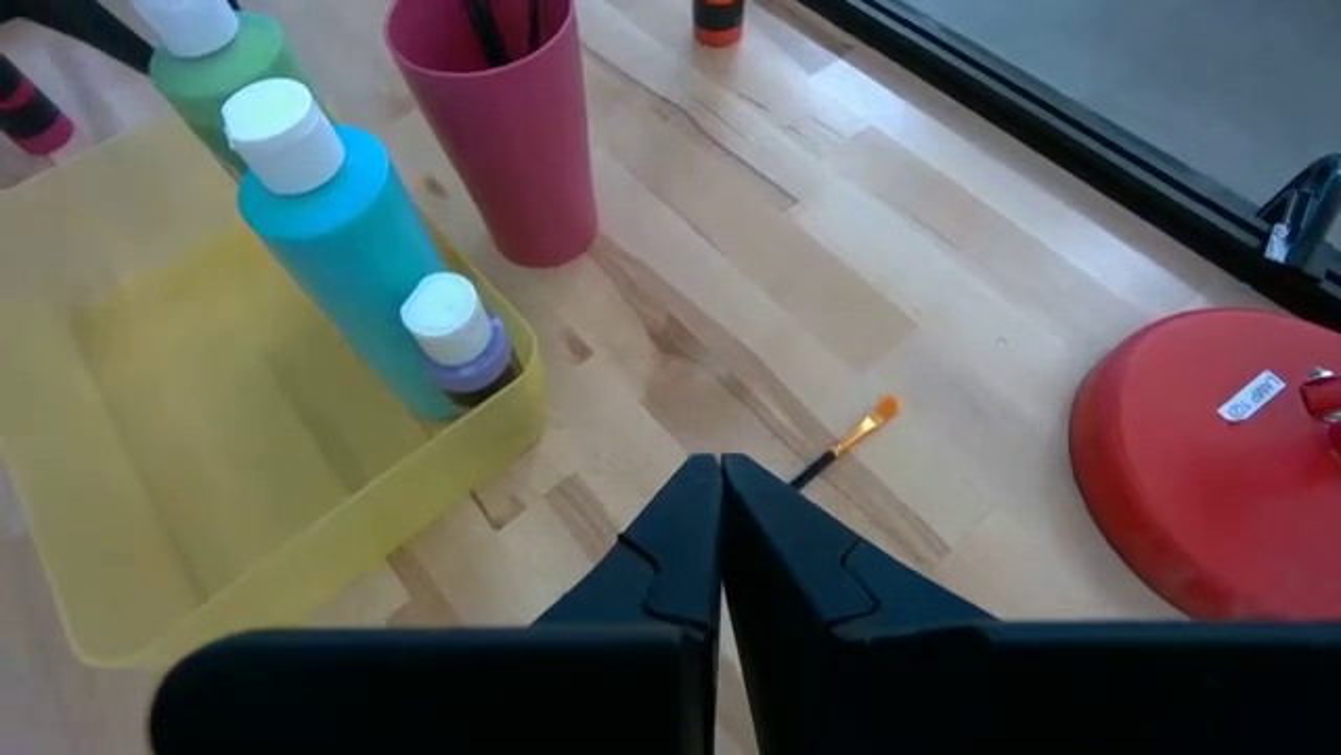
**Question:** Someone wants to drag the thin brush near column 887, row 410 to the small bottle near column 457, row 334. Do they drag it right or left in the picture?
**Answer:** left

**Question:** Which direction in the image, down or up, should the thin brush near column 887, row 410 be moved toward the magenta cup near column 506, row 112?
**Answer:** up

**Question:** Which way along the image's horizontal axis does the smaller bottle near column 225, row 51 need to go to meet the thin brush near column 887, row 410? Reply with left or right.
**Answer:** right

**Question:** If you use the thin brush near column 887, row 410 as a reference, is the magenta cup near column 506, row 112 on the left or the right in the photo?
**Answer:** left

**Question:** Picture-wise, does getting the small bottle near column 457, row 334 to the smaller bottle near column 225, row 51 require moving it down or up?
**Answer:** up

